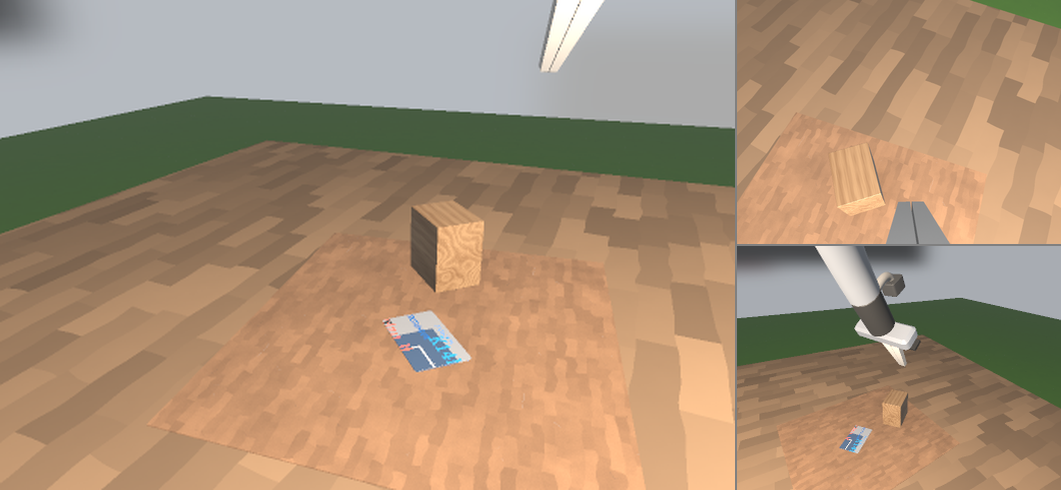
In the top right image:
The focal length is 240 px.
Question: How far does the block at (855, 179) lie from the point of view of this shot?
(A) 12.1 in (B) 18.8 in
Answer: (A) 12.1 in

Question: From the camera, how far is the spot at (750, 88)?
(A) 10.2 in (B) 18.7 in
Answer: (B) 18.7 in

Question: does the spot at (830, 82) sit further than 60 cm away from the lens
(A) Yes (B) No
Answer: (B) No

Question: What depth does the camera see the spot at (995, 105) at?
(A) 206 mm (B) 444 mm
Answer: (B) 444 mm

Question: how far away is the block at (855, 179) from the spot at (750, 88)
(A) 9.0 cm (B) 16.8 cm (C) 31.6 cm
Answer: (C) 31.6 cm

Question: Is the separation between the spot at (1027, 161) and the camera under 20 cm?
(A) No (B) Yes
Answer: (A) No

